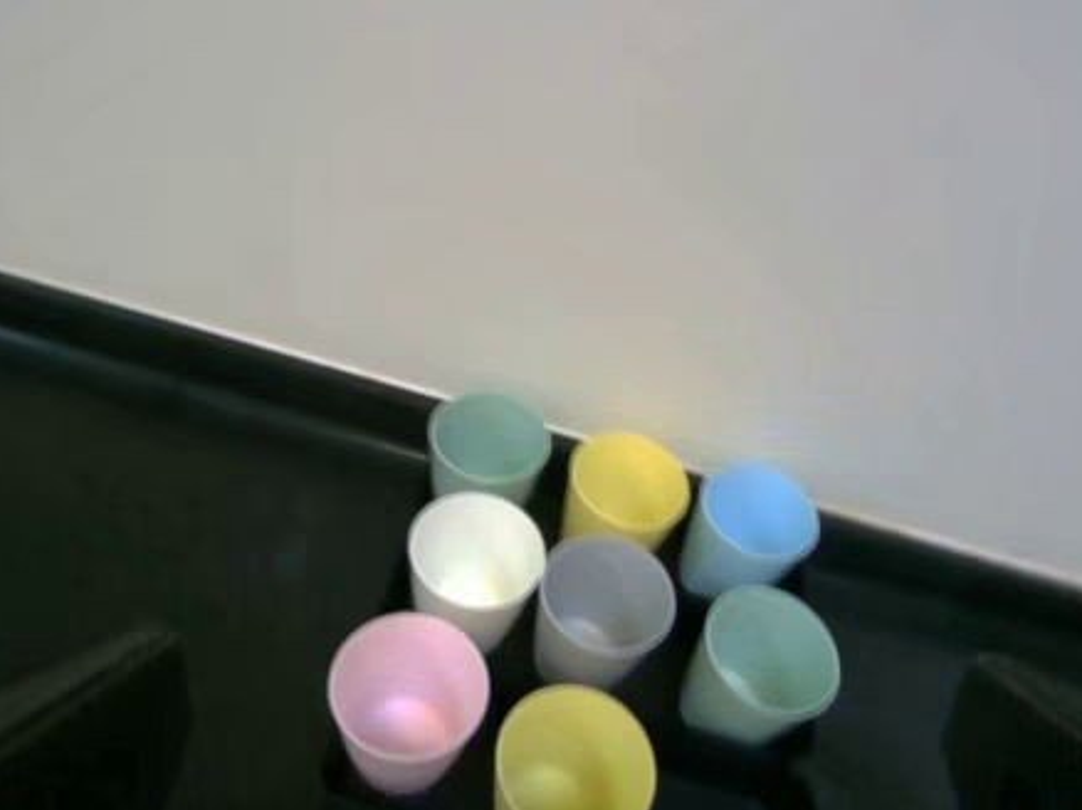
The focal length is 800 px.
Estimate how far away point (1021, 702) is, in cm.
7.8
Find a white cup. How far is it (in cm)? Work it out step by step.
Pixel: (475, 542)
Opposite edges: (436, 615), (507, 502)
Span in pixels = sqrt((507 - 436)**2 + (615 - 502)**2) = 133 px
Real span ~ 7.7 cm
Depth = focal length * real span / span in pixels = 800 * 7.7 / 133 = 46.3 cm
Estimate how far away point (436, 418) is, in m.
0.493
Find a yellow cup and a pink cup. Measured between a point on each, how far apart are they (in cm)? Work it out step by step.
Yellow cup: pixel (574, 754), depth ~ 41.2 cm
Pink cup: pixel (408, 670), depth ~ 41.3 cm
Offset in the image plane ~ 9.6 cm
Depth offset = 41.3 - 41.2 = 0.1 cm
Total distance = sqrt(offset in the image plane**2 + depth offset**2) = sqrt(9.6**2 + 0.1**2) = 9.6 cm
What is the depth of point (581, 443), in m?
0.548
